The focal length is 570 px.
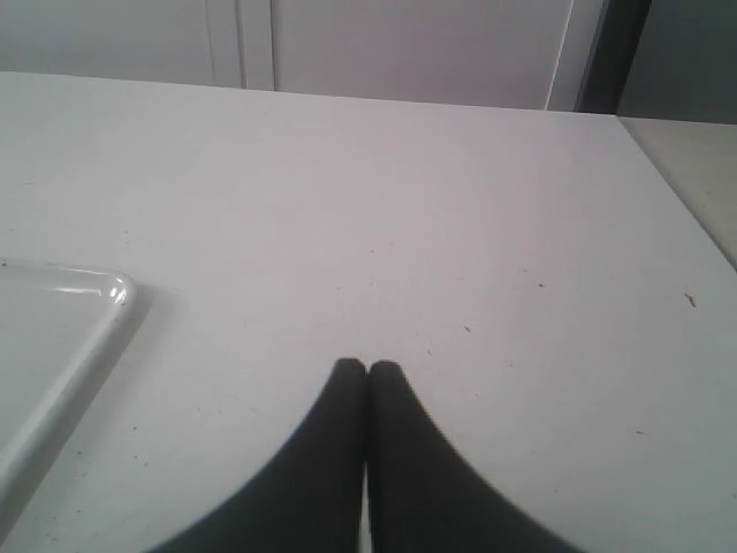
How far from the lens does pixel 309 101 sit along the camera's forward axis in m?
0.703

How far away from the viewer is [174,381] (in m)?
0.327

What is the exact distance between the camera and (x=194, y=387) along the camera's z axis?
32.5 centimetres

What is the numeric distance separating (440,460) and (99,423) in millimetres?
276

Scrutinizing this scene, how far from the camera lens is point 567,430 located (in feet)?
1.032

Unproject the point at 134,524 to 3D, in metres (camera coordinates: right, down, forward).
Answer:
(-0.105, 0.123, 0.259)

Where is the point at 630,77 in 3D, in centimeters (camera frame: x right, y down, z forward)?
(48.3, -32.1, 105.0)

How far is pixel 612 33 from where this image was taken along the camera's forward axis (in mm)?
1038

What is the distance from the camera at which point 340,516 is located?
6.5cm

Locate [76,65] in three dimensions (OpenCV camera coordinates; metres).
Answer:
(-0.606, -0.392, 1.197)

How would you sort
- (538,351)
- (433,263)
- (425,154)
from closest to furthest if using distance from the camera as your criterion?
1. (538,351)
2. (433,263)
3. (425,154)

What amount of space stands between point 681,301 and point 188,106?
547 mm

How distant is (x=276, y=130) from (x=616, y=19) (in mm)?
730

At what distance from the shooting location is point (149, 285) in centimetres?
39.6

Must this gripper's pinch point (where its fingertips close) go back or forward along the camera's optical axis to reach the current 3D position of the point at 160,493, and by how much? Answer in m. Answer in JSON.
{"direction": "forward", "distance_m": 0.152}

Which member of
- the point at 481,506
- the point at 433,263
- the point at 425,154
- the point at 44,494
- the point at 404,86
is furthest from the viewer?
the point at 404,86

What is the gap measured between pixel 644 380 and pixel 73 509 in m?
0.318

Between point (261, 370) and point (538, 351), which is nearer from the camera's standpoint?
point (261, 370)

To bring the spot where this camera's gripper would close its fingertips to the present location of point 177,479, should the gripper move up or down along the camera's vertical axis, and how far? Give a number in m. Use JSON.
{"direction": "down", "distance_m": 0.078}

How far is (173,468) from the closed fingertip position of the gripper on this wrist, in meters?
0.203

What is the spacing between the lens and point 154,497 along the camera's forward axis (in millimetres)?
270

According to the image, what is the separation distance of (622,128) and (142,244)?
55.5 centimetres

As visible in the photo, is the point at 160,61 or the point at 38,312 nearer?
the point at 38,312

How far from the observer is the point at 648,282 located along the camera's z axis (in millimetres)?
429

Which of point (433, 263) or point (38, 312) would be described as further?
point (433, 263)

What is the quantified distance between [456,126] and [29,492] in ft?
1.757

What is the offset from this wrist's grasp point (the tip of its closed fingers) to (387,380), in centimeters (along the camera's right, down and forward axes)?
(0.5, -0.7, -1.1)
